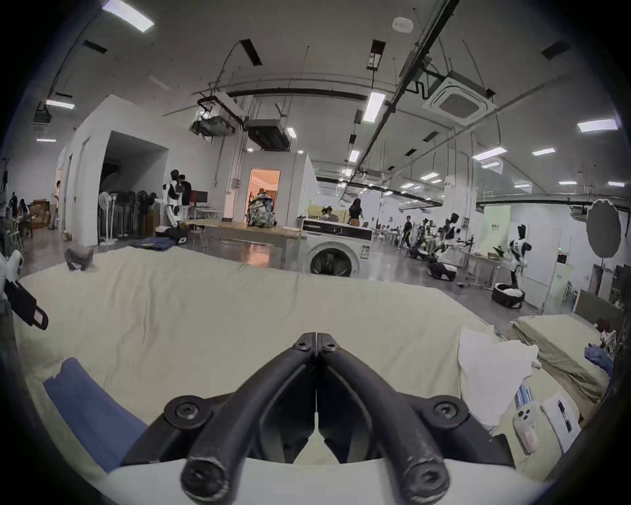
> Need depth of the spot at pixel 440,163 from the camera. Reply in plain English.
Roughly 19.8 feet from the viewpoint.
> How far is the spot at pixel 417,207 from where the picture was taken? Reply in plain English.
Approximately 22.5 feet.
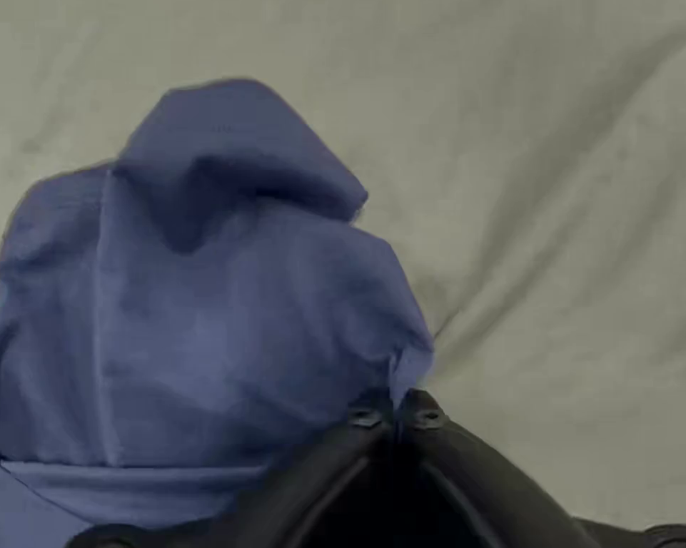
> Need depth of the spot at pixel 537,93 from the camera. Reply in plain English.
Roughly 0.4 feet from the viewpoint.
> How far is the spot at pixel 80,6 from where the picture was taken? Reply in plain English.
Approximately 0.6 feet.
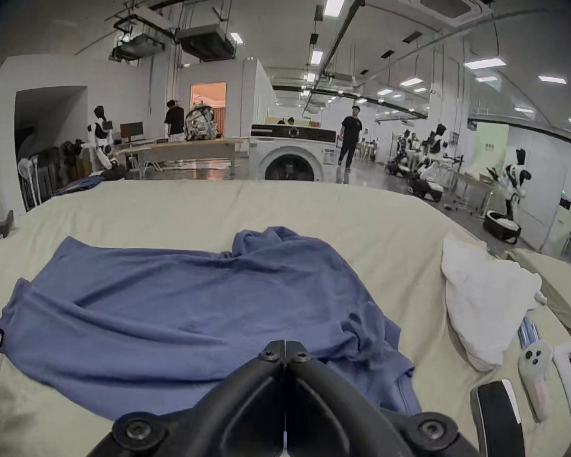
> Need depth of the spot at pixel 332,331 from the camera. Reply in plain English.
Roughly 0.8 feet from the viewpoint.
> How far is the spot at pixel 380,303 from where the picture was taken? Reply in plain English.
Approximately 0.9 feet.
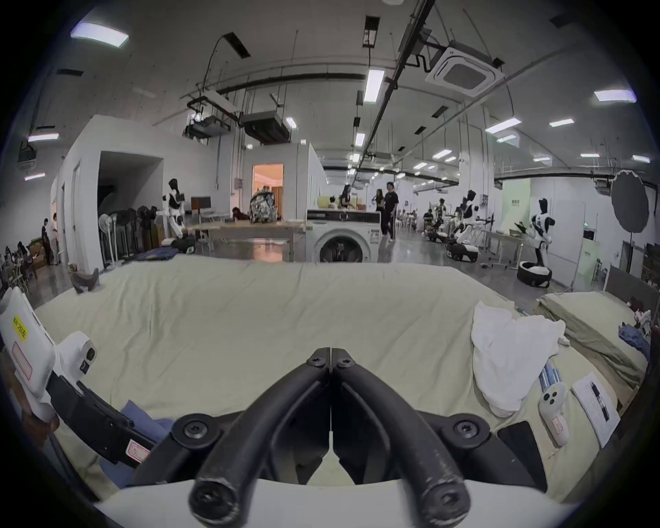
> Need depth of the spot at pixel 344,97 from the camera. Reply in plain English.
Roughly 17.6 feet from the viewpoint.
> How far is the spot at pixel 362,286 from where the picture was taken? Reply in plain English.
Approximately 2.4 feet.
